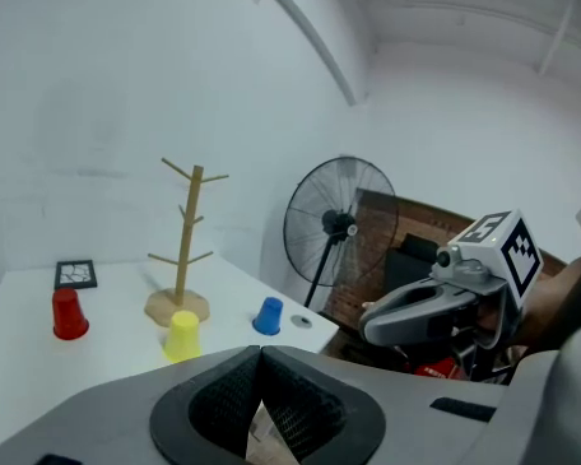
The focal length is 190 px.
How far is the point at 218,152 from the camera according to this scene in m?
0.712

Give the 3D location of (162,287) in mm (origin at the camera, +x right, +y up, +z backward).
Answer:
(-362, -153, -456)

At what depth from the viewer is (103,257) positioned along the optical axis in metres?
0.435

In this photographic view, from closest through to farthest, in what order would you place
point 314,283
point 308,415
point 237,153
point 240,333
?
point 308,415 < point 240,333 < point 237,153 < point 314,283

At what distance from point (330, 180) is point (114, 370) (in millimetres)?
1158

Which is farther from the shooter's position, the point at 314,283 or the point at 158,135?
the point at 314,283

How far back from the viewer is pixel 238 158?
0.806 m

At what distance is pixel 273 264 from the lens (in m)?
1.282

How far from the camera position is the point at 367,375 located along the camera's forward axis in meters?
0.067

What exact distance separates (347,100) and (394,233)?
47.10 inches

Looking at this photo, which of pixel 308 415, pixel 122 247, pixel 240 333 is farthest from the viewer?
pixel 122 247

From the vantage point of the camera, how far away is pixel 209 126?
25.39 inches

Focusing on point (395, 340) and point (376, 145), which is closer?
point (395, 340)

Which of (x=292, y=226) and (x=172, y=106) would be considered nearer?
(x=172, y=106)

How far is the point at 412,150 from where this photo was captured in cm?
155.5

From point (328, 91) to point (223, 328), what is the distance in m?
1.573

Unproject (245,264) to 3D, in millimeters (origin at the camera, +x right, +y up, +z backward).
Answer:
(-249, -177, -1036)

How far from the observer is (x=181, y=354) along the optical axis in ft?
0.846

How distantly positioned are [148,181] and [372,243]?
1476 mm

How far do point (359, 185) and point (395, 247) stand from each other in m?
0.784

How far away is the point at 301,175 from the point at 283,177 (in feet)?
0.643

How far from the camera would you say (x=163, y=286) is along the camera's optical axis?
46.2 cm

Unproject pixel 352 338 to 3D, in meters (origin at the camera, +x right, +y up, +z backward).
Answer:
(0.677, -1.082, -1.832)
